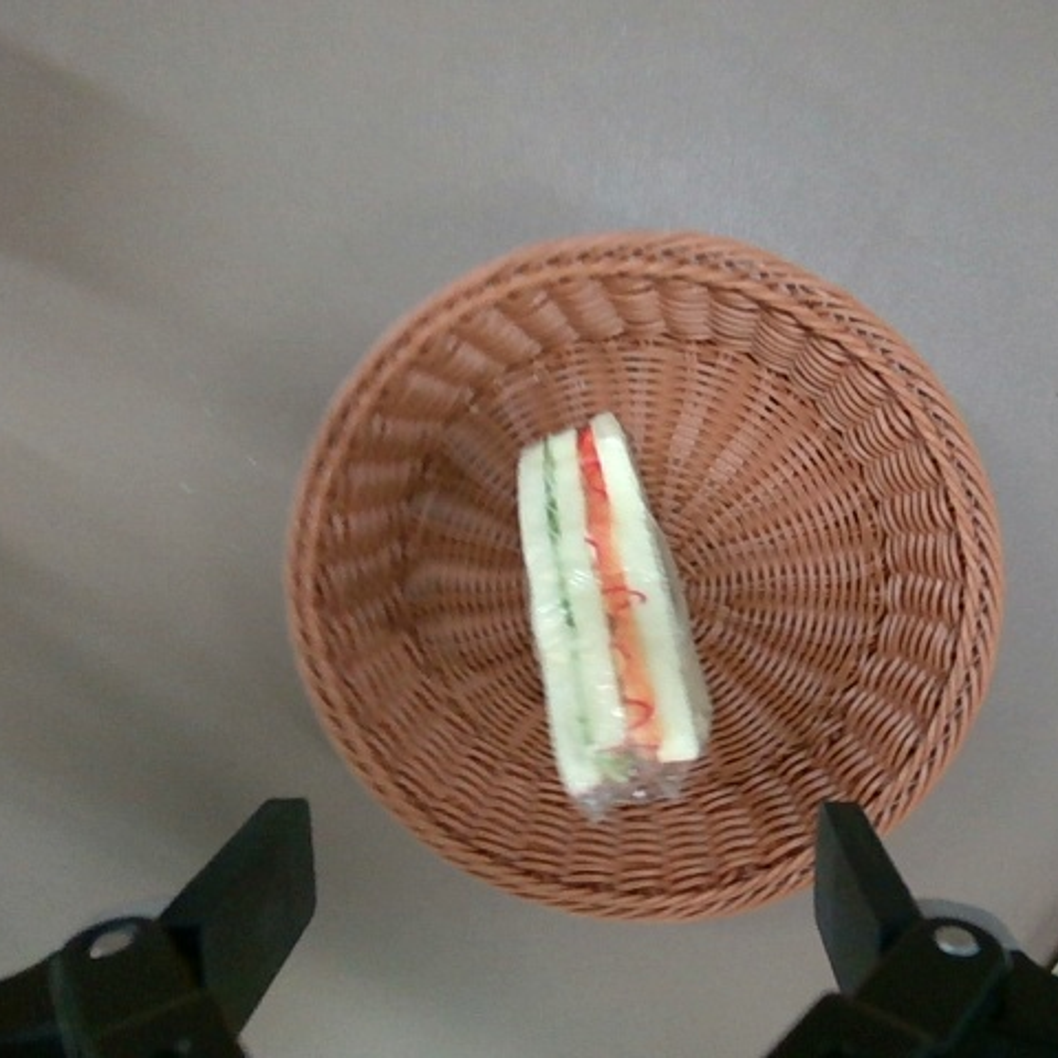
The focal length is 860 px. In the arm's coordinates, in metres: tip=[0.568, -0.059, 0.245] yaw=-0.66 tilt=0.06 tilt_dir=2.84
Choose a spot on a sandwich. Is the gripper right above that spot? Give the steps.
Sandwich: pixel (609, 616)
Where the gripper would land: (621, 612)
Error right in the picture ~ -0.005 m
Error up in the picture ~ -0.002 m
Picture right, in the arm's axes = (cos(yaw), sin(yaw)) = (cos(-0.66), sin(-0.66)) = (0.790, -0.613)
Picture up, in the arm's axes = (-sin(yaw), cos(yaw)) = (0.613, 0.790)
Move = error right * picture right + error up * picture up = -0.005 * (0.790, -0.613) + (-0.002) * (0.613, 0.790) = (-0.005, 0.001) m
New position = tip + move = (0.568, -0.059) + (-0.005, 0.001) = (0.563, -0.058) m
Length of the move = sqrt((-0.005)**2 + 0.001**2) = 0.005 m
Lined up (within 0.02 m)? 0.005 < 0.02, so yes
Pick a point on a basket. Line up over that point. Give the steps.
Basket: pixel (805, 574)
Where the gripper would land: (621, 612)
Error right in the picture ~ 0.077 m
Error up in the picture ~ -0.006 m, ignoring height (the point only appears above the landing spot because of the viewpoint)
Picture right, in the arm's axes = (cos(yaw), sin(yaw)) = (cos(-0.66), sin(-0.66)) = (0.790, -0.613)
Picture up, in the arm's axes = (-sin(yaw), cos(yaw)) = (0.613, 0.790)
Move = error right * picture right + error up * picture up = 0.077 * (0.790, -0.613) + (-0.006) * (0.613, 0.790) = (0.057, -0.052) m
New position = tip + move = (0.568, -0.059) + (0.057, -0.052) = (0.625, -0.111) m
Length of the move = sqrt(0.057**2 + (-0.052)**2) = 0.077 m
Lined up to begin with (within 0.02 m)? 0.077 >= 0.02, so no
